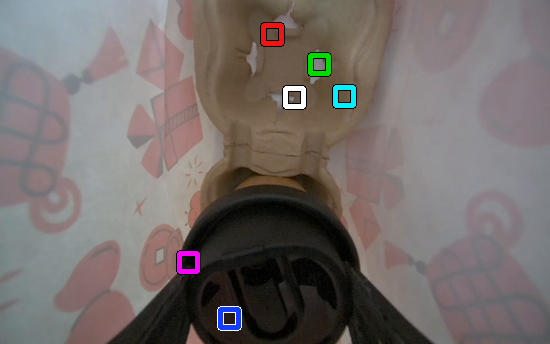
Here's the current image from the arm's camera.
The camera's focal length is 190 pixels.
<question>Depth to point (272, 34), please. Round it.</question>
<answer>Point (272, 34) sits about 5 inches away.</answer>
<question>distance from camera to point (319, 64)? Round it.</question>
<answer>It's about 5 inches away.</answer>
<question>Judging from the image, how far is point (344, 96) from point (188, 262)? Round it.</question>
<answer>About 5 inches apart.</answer>
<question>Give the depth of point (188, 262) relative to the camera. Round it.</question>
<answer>4 inches, roughly.</answer>
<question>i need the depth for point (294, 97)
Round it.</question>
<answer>I'd say 6 inches.</answer>
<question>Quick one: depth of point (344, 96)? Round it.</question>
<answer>Maybe 5 inches.</answer>
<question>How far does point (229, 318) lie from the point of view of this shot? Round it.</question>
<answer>I'd estimate 3 inches.</answer>
